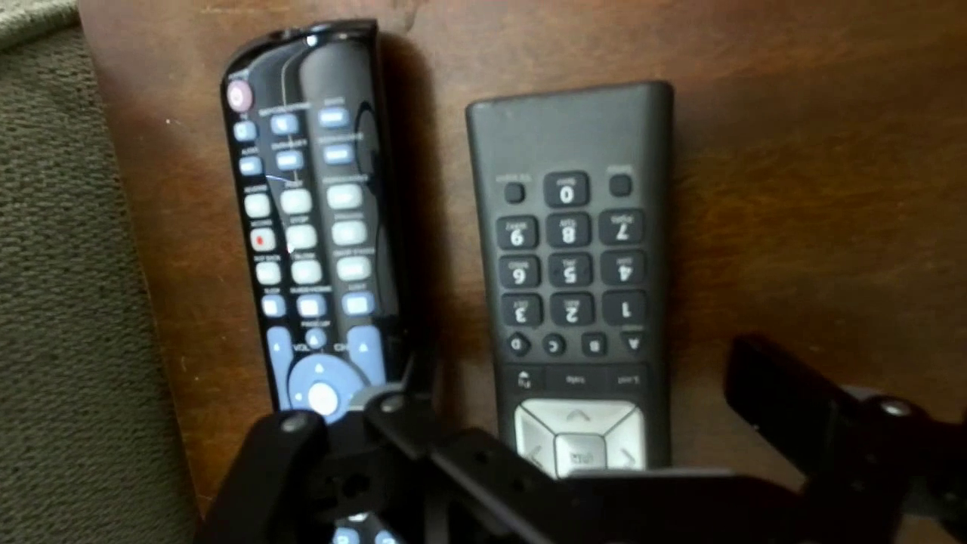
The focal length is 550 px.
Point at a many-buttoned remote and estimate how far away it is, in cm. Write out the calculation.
Pixel: (300, 84)
Endpoints: (245, 232), (394, 215)
Apparent size = sqrt((394 - 245)^2 + (232 - 215)^2) = 150 px
Actual size: about 4.5 cm
Distance = focal length * actual size / apparent size = 550 * 4.5 / 150 = 16.5 cm
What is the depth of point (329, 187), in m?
0.16
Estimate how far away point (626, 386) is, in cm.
14.9
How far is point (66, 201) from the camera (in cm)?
19.0
